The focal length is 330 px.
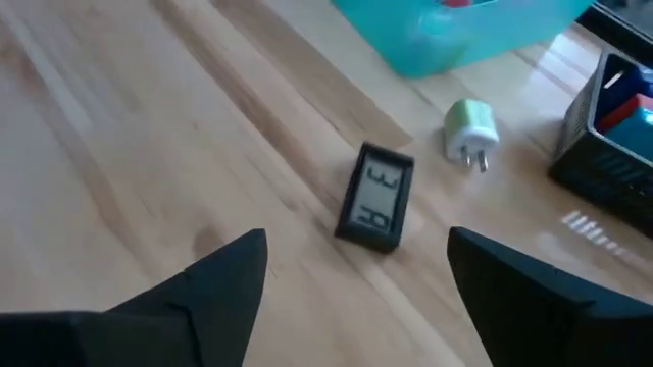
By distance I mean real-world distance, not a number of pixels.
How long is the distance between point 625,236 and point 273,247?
245 mm

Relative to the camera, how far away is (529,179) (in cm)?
24.3

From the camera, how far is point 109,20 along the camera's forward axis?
24.2 centimetres

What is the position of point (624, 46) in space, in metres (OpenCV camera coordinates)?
(0.329, -0.155, 0.371)

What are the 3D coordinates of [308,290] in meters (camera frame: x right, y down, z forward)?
(-0.013, 0.055, 0.170)

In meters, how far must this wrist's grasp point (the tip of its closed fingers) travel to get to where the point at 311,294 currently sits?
0.074

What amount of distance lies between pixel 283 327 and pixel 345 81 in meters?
0.184

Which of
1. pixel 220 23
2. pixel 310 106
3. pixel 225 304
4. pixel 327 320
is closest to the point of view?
pixel 225 304

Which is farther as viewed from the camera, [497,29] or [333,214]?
[497,29]

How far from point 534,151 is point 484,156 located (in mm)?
66

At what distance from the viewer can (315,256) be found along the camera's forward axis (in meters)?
0.180

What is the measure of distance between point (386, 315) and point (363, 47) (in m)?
0.221

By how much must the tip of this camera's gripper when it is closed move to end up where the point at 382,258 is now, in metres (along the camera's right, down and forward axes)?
(0.017, 0.024, 0.078)

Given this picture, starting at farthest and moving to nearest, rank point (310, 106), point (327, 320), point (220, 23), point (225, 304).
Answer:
point (220, 23) → point (310, 106) → point (327, 320) → point (225, 304)

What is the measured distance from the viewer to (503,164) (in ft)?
0.807

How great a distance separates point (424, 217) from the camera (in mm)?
207

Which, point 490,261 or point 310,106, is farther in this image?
point 310,106

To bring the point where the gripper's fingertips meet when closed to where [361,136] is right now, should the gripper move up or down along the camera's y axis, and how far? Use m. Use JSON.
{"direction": "up", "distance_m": 0.052}

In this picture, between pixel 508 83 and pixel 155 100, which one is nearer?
pixel 155 100

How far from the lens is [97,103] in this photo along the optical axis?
20.3 centimetres

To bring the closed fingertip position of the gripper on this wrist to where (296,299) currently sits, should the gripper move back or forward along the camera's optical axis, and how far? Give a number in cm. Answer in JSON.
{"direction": "forward", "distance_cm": 5.7}

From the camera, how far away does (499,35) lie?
0.295 m

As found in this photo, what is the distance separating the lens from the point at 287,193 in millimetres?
197

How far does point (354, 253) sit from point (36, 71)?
0.748 ft

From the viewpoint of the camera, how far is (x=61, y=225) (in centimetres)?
16.2

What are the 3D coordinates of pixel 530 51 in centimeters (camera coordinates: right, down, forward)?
(20.3, -13.6, 33.8)

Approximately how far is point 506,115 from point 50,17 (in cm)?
35.4
